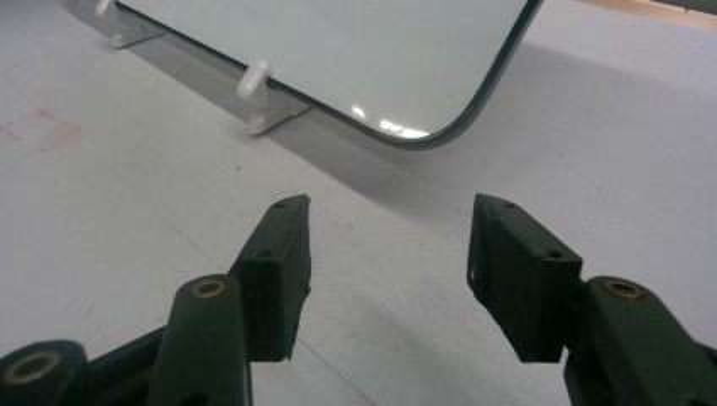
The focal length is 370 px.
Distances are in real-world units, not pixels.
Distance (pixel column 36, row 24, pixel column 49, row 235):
25.4 cm
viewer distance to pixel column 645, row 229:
17.2 cm
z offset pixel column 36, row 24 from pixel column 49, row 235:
14.1 cm
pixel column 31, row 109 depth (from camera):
23.5 cm
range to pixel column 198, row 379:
4.8 cm
